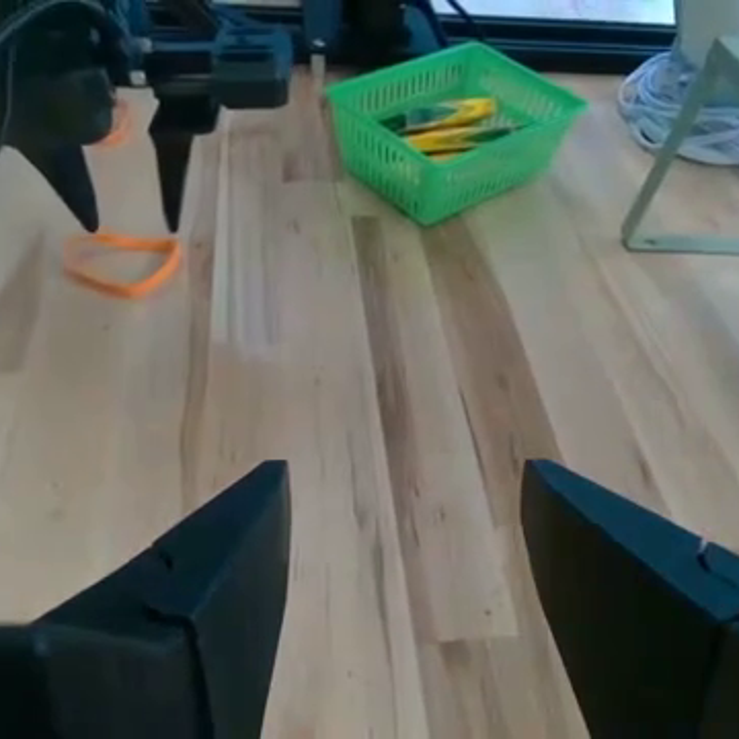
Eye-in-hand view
Query: Determine the physical width of the green basket. Reply in plain English.
Result: Around 167 mm, I'd say.
Query: How far off is the green basket from whoever took this picture? Reply in plain English.
Result: Close to 415 mm.
